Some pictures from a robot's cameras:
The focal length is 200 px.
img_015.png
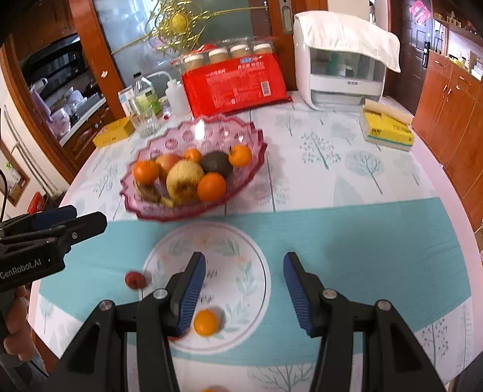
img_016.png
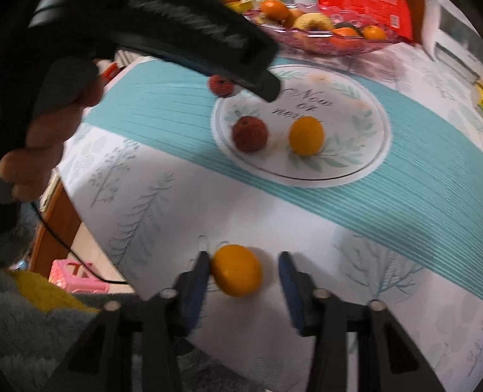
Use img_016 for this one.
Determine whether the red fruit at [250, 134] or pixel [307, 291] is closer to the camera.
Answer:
pixel [307, 291]
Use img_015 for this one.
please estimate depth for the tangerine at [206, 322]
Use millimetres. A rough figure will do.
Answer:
about 192 mm
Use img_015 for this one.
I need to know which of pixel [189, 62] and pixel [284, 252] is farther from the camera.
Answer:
pixel [189, 62]
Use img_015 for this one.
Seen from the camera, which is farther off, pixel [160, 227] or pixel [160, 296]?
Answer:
pixel [160, 227]
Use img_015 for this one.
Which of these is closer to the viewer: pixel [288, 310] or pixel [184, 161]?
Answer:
pixel [288, 310]
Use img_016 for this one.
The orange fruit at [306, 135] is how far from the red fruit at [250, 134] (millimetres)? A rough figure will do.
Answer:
about 46 mm
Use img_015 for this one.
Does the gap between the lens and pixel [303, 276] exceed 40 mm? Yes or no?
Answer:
yes
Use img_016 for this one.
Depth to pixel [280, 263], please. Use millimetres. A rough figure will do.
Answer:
about 108 mm
